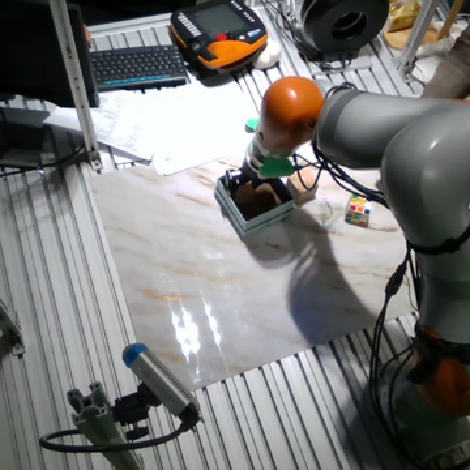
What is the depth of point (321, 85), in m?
1.173
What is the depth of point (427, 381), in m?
0.966
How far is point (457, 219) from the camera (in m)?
0.843
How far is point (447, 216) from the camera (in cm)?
83.4
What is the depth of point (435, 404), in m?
0.968
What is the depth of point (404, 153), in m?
0.824
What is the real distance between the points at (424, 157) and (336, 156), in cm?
22.9
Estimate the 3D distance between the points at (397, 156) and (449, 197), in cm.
9.2
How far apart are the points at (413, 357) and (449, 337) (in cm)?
8.5
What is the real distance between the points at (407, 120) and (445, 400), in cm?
45.3
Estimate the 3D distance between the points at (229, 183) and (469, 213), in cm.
68.1
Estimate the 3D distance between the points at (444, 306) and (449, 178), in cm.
22.6
